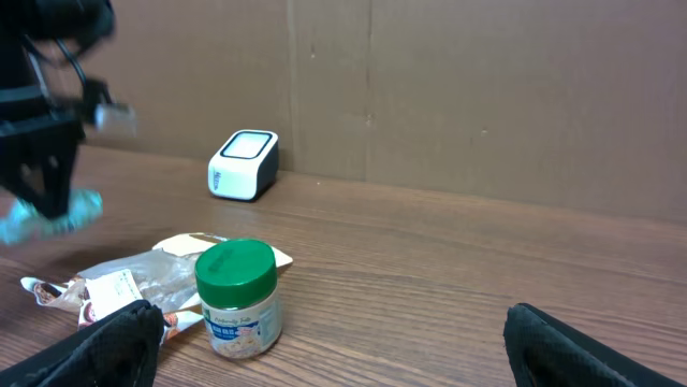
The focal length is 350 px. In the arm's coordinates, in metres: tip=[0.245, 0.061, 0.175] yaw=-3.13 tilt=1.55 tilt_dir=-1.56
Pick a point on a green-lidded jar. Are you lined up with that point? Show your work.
Green-lidded jar: pixel (237, 278)
Going straight down, the gripper lands: below the image
Error right in the image ~ -0.079 m
Error up in the image ~ 0.145 m
Image right, in the arm's axes = (cos(yaw), sin(yaw)) = (cos(-3.13), sin(-3.13)) = (-1.000, -0.012)
Image up, in the arm's axes = (-sin(yaw), cos(yaw)) = (0.012, -1.000)
Move = error right * image right + error up * image up = -0.079 * (-1.000, -0.012) + 0.145 * (0.012, -1.000) = (0.081, -0.144) m
Target = tip + move = (0.245, 0.061) + (0.081, -0.144) = (0.326, -0.083) m
Distance to move = sqrt(0.081**2 + (-0.144)**2) = 0.165 m
Lined up (within 0.02 m)? 0.165 >= 0.02, so no
